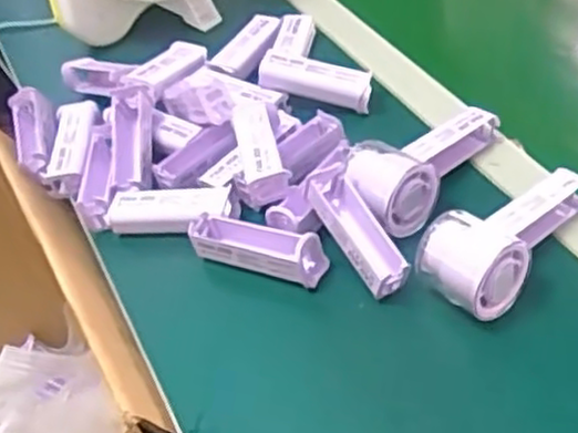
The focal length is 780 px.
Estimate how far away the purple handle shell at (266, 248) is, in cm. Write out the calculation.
Edges: (189, 225), (328, 266)
Real size ≈ 10.9 cm
Apparent size = √((328 - 189)² + (266 - 225)²) = 145 px
Depth = focal length × real size / apparent size = 780 × 10.9 / 145 = 58.6 cm
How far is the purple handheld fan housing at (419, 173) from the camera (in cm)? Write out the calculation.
Edges: (490, 112), (388, 235)
Real size ≈ 12.8 cm
Apparent size = √((490 - 388)² + (235 - 112)²) = 160 px
Depth = focal length × real size / apparent size = 780 × 12.8 / 160 = 62.4 cm
